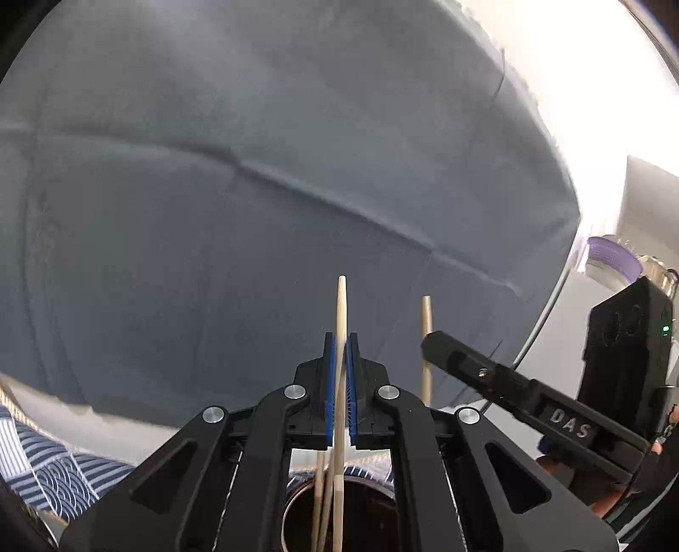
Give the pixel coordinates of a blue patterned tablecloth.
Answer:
(46, 463)

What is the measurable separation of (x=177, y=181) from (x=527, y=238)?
0.484m

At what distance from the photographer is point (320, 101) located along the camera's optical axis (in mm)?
162

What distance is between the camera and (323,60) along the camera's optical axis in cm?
14.7

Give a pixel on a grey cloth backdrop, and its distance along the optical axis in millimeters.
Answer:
(254,191), 173 millimeters

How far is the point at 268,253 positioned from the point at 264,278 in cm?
2.2

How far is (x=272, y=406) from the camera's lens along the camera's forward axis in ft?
0.228

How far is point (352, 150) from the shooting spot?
0.189m

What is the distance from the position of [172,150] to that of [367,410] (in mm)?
186

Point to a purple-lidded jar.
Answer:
(611, 263)

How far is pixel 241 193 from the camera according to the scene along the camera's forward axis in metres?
0.170

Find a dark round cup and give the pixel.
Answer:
(364,510)

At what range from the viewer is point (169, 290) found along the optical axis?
17.5cm

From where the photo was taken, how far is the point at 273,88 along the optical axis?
0.475ft

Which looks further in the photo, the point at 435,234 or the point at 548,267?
the point at 548,267

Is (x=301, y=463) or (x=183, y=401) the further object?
(x=301, y=463)

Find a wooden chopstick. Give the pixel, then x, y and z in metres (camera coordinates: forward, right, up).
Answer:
(341, 306), at (0.134, 0.002, -0.015)

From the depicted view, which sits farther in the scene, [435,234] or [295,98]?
[435,234]

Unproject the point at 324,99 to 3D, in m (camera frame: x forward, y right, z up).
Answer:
(0.162, -0.010, 0.133)

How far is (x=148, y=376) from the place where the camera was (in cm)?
19.7

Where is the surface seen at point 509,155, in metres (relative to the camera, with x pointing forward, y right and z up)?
(0.262, 0.225, 0.160)

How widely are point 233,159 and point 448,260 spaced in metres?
0.248
